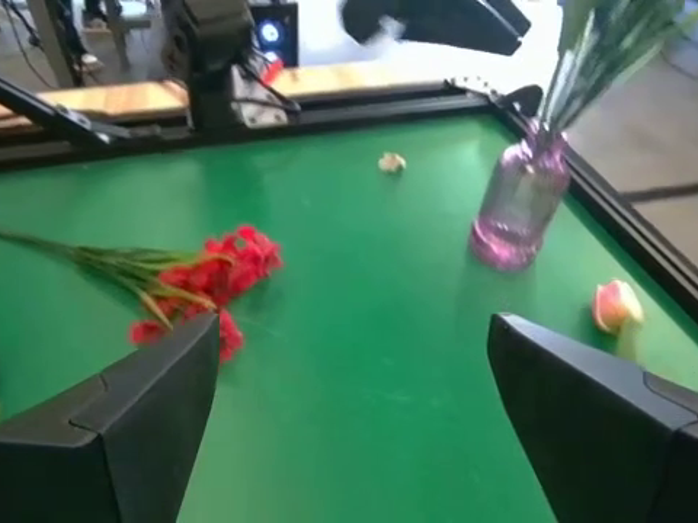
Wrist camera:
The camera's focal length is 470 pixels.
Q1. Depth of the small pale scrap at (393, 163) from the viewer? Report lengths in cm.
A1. 53.9

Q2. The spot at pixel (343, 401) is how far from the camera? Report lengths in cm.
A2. 34.3

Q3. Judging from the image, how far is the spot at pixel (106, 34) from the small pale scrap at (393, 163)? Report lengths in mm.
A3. 2724

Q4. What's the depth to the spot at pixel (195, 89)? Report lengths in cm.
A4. 51.4

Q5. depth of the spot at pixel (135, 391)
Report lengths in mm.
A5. 66

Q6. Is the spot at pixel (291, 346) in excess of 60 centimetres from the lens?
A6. No

